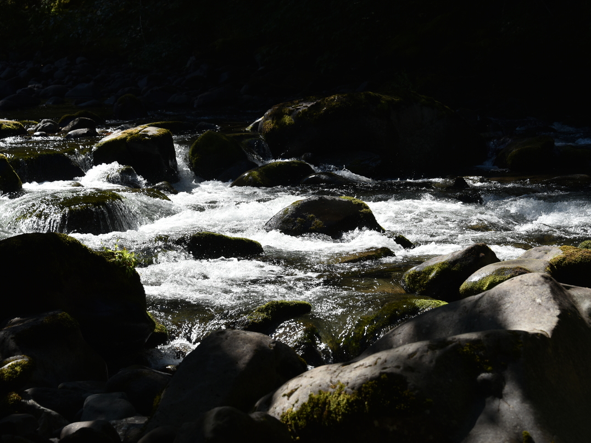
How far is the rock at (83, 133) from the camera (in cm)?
2200.0
